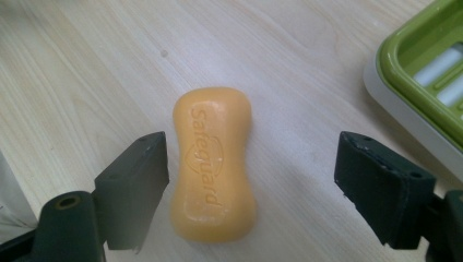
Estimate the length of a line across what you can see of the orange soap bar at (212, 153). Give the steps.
Actual size ≈ 8.8 cm
Edges: (212, 87), (212, 241)
Apparent size = 241 - 87 = 154 px
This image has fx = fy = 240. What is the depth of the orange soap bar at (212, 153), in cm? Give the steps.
Distance from the camera = focal length * actual size / apparent size = 240 * 8.8 / 154 = 13.7 cm
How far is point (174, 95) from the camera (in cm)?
18.0
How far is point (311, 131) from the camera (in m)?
0.160
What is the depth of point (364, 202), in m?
0.081
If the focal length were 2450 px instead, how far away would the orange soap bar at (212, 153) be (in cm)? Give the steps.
Distance from the camera = focal length * actual size / apparent size = 2450 * 8.8 / 154 = 140.0 cm
